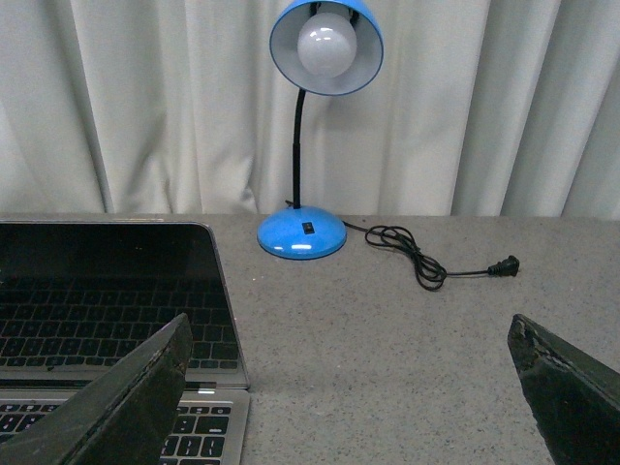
1. State whether the laptop appears left or right of the gripper.
It's left for the laptop.
2. How far must you still advance to be level with the laptop, in inches?
5.1 inches ahead.
3. How far do you have to raise or lower the gripper, in its own frame, to point straight at the blue lamp, in inches?
1.8 inches up in the tool frame.
4. Tool tip moves 30 inches along its heading. Still short of the blue lamp afterwards? Reply YES or NO.
NO
